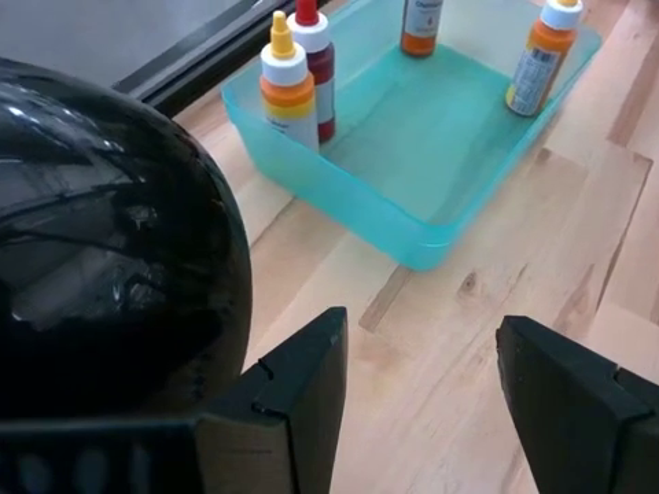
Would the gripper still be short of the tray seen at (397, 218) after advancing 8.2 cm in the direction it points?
yes
